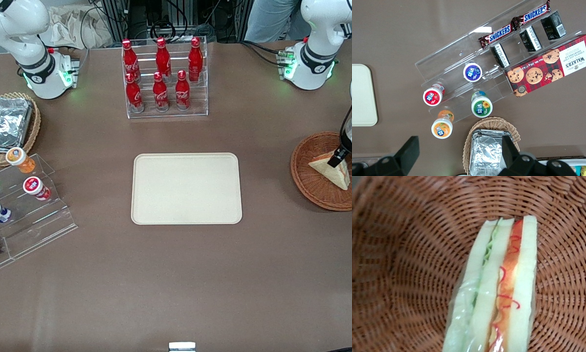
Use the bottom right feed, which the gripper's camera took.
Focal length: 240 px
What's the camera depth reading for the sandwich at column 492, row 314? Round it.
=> 15 cm
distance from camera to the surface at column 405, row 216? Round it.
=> 24 cm
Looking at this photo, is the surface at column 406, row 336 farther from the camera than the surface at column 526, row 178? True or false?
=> True
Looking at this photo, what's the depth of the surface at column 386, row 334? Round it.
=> 25 cm
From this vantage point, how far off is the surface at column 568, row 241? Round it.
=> 22 cm
